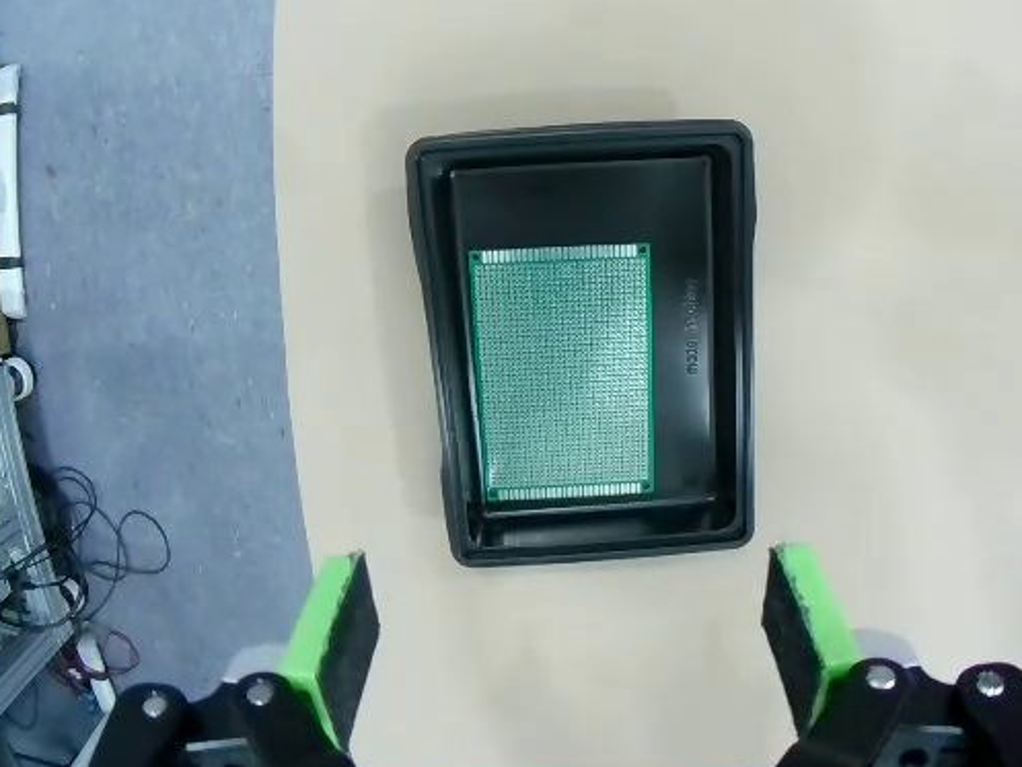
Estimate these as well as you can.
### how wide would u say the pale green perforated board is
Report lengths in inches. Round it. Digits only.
3

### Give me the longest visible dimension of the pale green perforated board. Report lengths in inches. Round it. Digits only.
5

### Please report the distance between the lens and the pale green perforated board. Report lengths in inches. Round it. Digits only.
13

